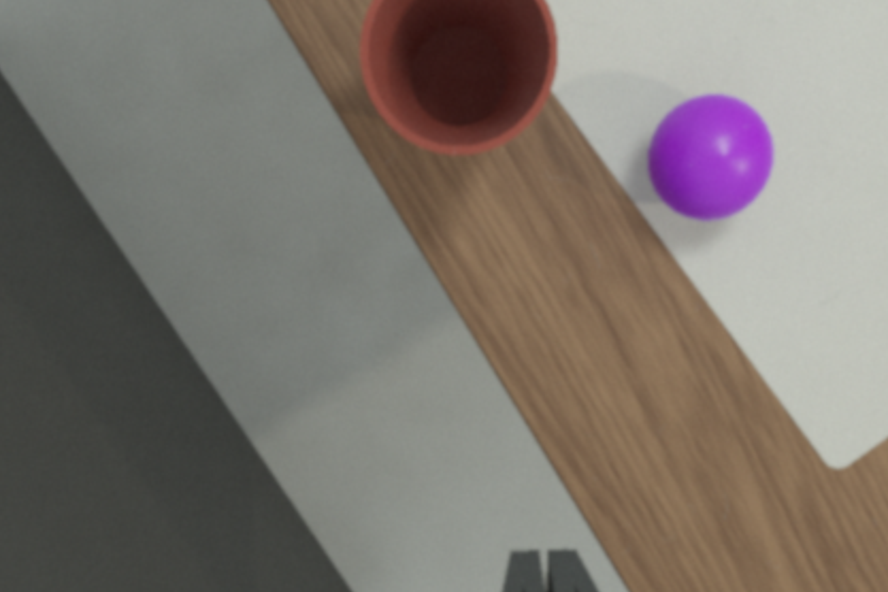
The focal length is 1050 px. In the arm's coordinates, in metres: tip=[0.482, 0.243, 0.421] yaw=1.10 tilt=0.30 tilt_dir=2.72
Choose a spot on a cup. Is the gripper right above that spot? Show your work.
Cup: pixel (458, 50)
Spot straight below the gripper: (477, 266)
Gap right in the image ≈ -0.006 m
Gap up in the image ≈ 0.098 m
Image right, in the arm's axes = (cos(yaw), sin(yaw)) = (cos(1.10), sin(1.10)) = (0.454, 0.891)
Image up, in the arm's axes = (-sin(yaw), cos(yaw)) = (-0.891, 0.454)
Move = gap right × image right + gap up × image up = -0.006 × (0.454, 0.891) + 0.098 × (-0.891, 0.454) = (-0.090, 0.039) m
Goal = tip + move = (0.482, 0.243) + (-0.090, 0.039) = (0.392, 0.282) m
Distance to move = √((-0.090)² + 0.039²) = 0.098 m
Lined up (within 0.02 m)? 0.098 ≥ 0.02, so no
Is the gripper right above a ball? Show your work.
Ball: pixel (710, 156)
Spot straight below the gripper: (477, 266)
Gap right in the image ≈ 0.097 m
Gap up in the image ≈ 0.048 m
Image right, in the arm's axes = (cos(yaw), sin(yaw)) = (cos(1.10), sin(1.10)) = (0.454, 0.891)
Image up, in the arm's axes = (-sin(yaw), cos(yaw)) = (-0.891, 0.454)
Move = gap right × image right + gap up × image up = 0.097 × (0.454, 0.891) + 0.048 × (-0.891, 0.454) = (0.001, 0.108) m
Goal = tip + move = (0.482, 0.243) + (0.001, 0.108) = (0.483, 0.351) m
Distance to move = √(0.001² + 0.108²) = 0.108 m
Lined up (within 0.02 m)? 0.108 ≥ 0.02, so no
